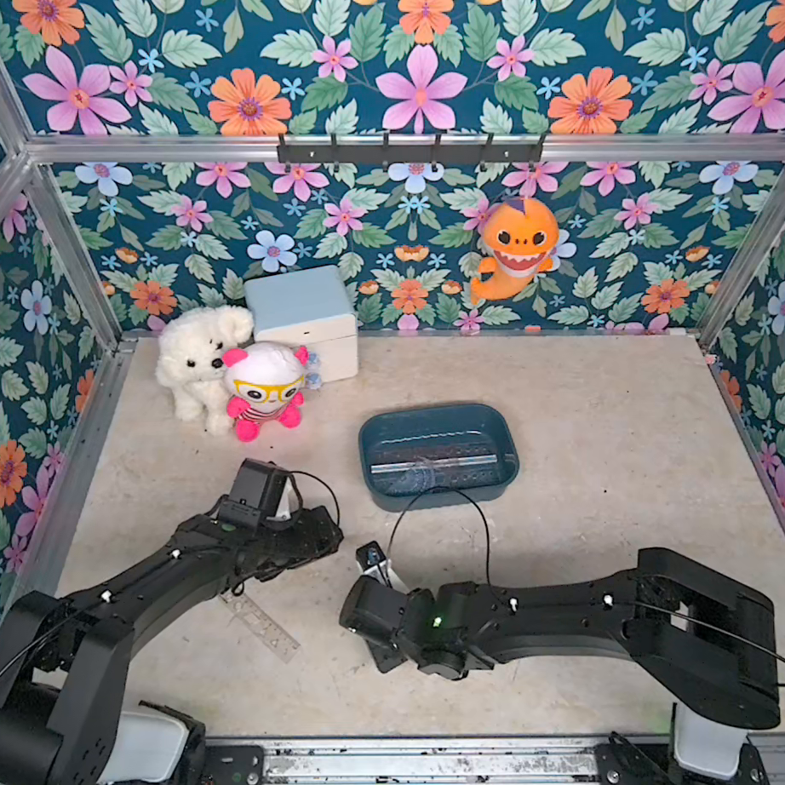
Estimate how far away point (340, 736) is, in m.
0.793
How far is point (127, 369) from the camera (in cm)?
118.7
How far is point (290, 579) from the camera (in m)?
0.917
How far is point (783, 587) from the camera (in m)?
0.905
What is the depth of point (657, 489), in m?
1.011
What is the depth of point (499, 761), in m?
0.767
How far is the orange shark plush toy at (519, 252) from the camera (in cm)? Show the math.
Endpoints: (485, 244), (553, 259)
True span ≈ 11.2 cm
Span in the image = √((553 − 485)² + (259 − 244)²) = 70 px
Focal length ≈ 620 px
Depth = focal length × true span / span in the image = 620 × 11.2 / 70 = 99.2 cm
